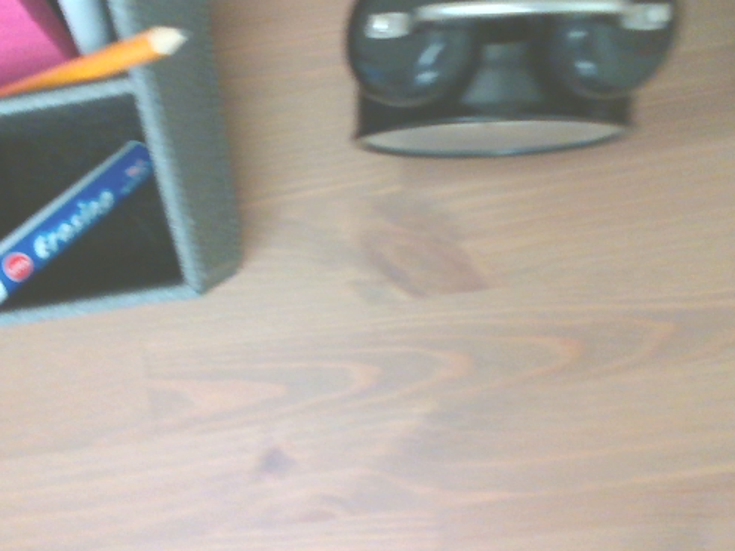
what is distance between the spot at pixel (x=669, y=423) and the yellow pencil at pixel (x=89, y=65)
Use centimetres. A rough figure will do. Don't use digits.
=> Twenty-seven centimetres
How far does the camera sit from the yellow pencil at pixel (x=89, y=65)? Use centimetres. A rough figure will do. Don't use digits.
=> Twenty-seven centimetres
What's the distance to the spot at pixel (x=489, y=230) from the camera position? Use centimetres. A rough figure will do. Don't use digits.
=> Thirty-seven centimetres
Distance of the spot at pixel (x=551, y=187) from camera < 19 centimetres? Return a boolean.
=> False
